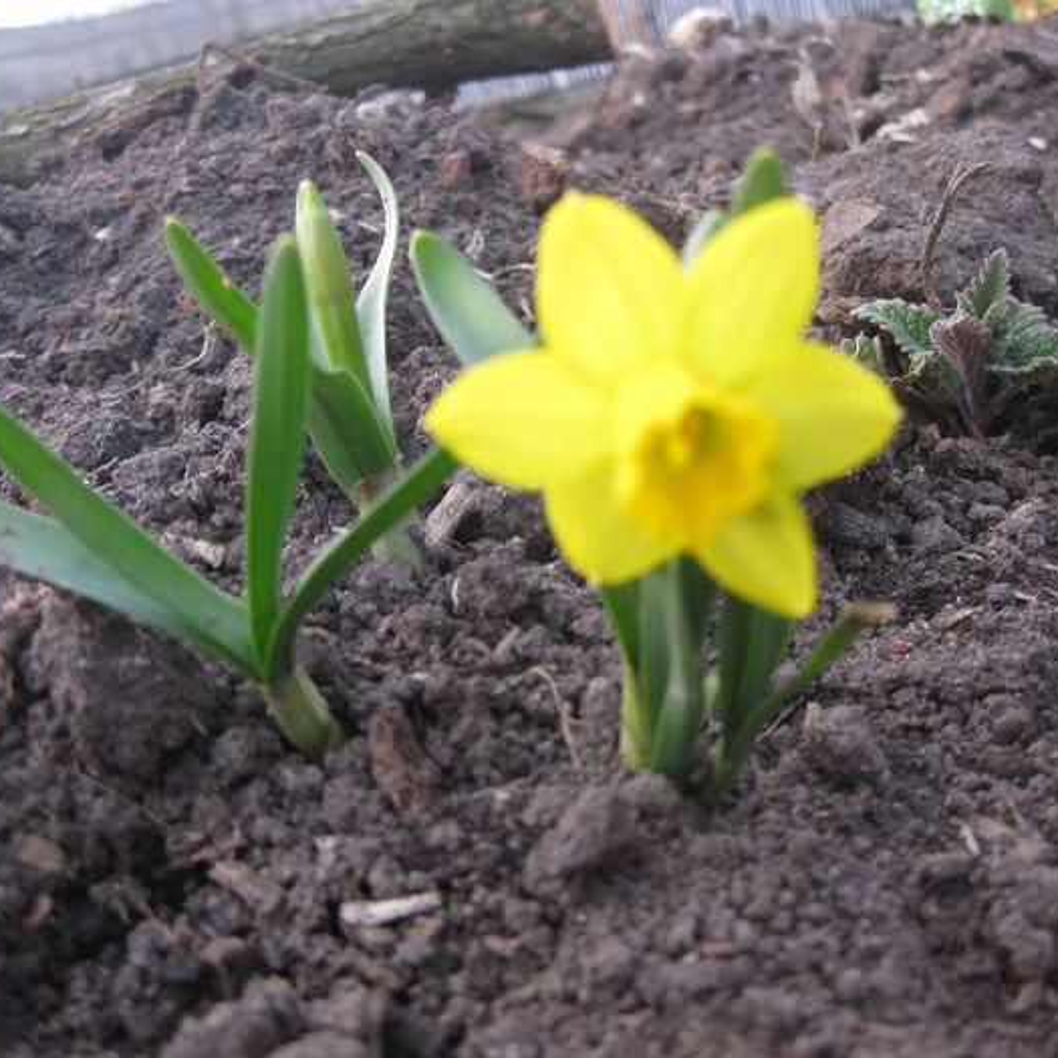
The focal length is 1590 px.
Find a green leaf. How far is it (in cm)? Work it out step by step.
Pixel: (273, 438)
Opposite edges: (269, 680), (289, 240)
Size in pixels = √((289 − 269)² + (680 − 240)²) = 440 px
True size ≈ 6.6 cm
Depth = focal length × true size ÷ size in pixels = 1590 × 6.6 ÷ 440 = 23.9 cm
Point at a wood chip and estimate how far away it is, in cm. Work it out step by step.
Pixel: (389, 909)
Opposite edges: (341, 917), (442, 899)
Size in pixels = √((442 − 341)² + (917 − 899)²) = 103 px
True size ≈ 1.6 cm
Depth = focal length × true size ÷ size in pixels = 1590 × 1.6 ÷ 103 = 24.7 cm
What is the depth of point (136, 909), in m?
0.247
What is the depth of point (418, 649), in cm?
28.4
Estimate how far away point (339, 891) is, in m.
0.245
